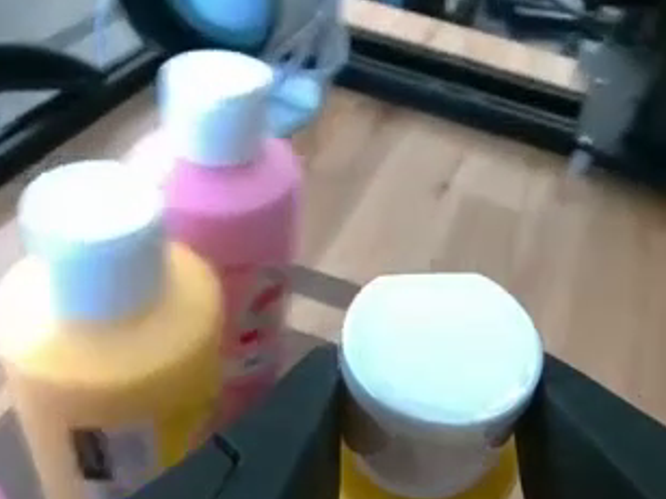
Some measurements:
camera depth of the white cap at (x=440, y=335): 3.8 inches.
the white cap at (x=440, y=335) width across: 1.0 inches.
